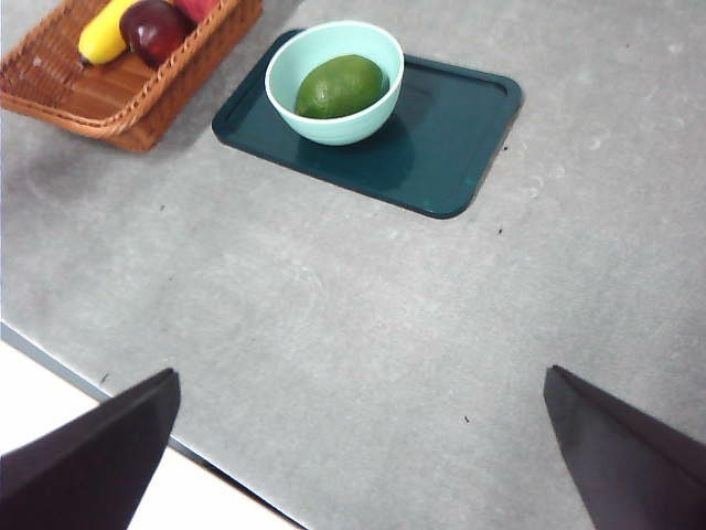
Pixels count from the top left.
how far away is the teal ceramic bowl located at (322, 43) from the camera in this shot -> 46.1 centimeters
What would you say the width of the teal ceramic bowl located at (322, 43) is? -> 11.7 centimeters
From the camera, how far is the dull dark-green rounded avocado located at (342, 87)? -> 42.6 centimeters
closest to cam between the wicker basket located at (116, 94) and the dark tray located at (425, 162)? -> the dark tray
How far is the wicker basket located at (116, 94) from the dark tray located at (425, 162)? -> 33.9 centimeters
